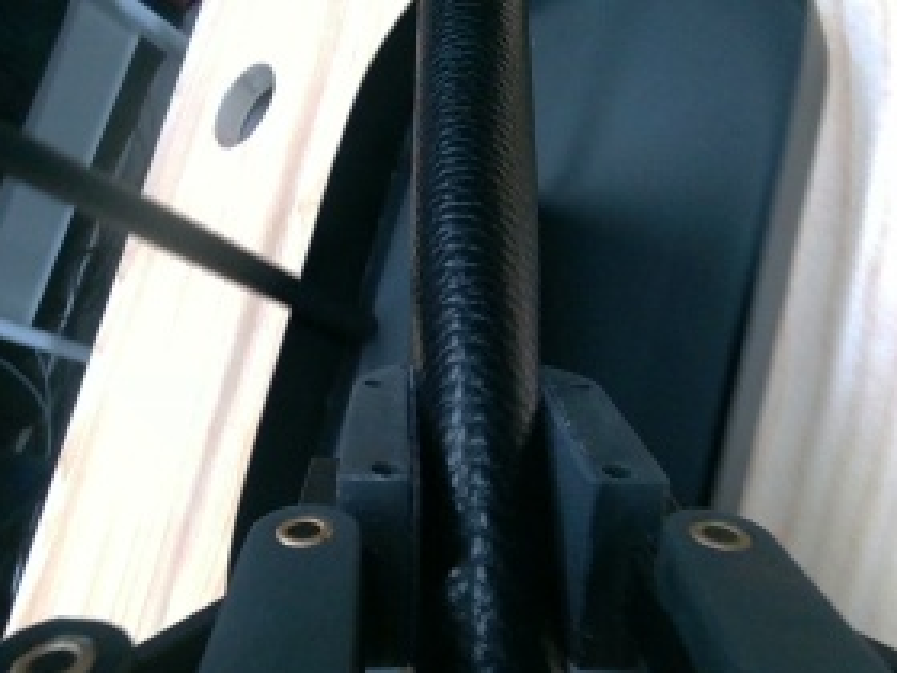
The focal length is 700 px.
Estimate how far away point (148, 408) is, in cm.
36.8
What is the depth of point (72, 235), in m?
1.47
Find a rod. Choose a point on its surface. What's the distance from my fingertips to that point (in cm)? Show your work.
Where the fingertips would meet: pixel (463, 431), depth: about 11.4 cm
Rod: pixel (469, 241), depth: about 10.6 cm
Forward = object depth - fingertip depth = 10.6 - 11.4 = -0.8 cm
Right of the fingertips: about 0.0 cm
Down from the fingertips: about -2.9 cm
Total distance = sqrt(forward^2 + right^2 + down^2) = sqrt((-0.8)^2 + 0.0^2 + (-2.9)^2) = 3.0 cm
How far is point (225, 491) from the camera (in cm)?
31.0
